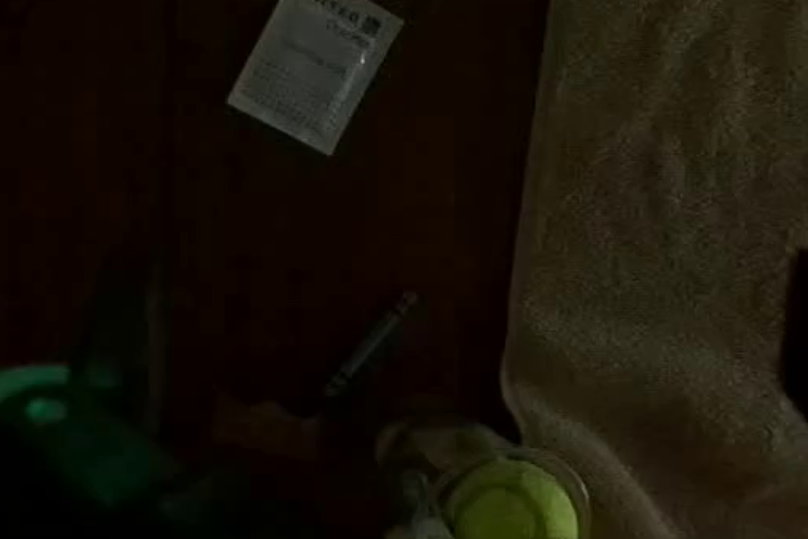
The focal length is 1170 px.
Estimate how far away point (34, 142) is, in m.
0.573
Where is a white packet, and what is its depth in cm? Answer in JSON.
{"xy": [316, 58], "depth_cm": 59.5}
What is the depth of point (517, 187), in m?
0.638
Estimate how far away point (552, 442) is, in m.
0.662
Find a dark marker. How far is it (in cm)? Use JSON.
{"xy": [370, 345], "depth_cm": 63.5}
